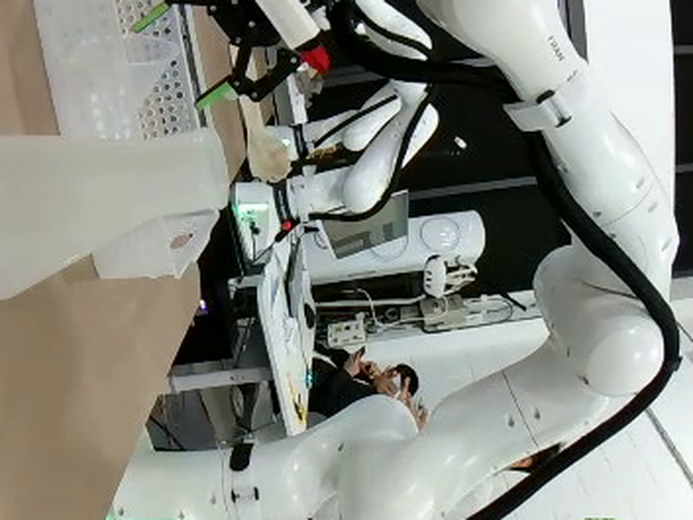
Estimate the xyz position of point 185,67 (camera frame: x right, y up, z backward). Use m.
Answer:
(-0.174, 0.210, -0.739)

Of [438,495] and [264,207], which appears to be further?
[264,207]

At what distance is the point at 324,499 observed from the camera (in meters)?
0.83

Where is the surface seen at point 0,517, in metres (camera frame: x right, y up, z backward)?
(-0.214, -0.151, -0.379)

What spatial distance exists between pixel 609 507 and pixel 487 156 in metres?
2.62

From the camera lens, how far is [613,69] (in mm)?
4298

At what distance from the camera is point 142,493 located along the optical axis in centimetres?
82.4

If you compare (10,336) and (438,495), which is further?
(438,495)

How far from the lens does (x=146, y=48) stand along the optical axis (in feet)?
2.40

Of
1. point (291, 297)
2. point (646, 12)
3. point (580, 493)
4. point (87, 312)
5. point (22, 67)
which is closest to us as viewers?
point (22, 67)

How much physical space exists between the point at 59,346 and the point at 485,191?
4.67m

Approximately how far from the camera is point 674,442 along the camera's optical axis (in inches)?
142.46

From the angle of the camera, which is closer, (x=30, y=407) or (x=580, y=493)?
(x=30, y=407)

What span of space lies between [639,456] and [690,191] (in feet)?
7.18

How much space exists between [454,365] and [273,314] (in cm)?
291.5

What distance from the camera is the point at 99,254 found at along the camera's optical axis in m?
0.60

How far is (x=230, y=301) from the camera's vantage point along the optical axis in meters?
2.95

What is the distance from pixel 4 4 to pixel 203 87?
4.022ft

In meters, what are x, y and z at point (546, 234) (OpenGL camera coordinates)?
(1.479, 0.207, -5.139)

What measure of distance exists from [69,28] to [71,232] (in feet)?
0.75

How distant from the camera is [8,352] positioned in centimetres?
43.0

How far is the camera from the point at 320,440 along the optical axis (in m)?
0.85

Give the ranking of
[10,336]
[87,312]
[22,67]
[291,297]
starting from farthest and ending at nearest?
[291,297] > [87,312] > [22,67] > [10,336]
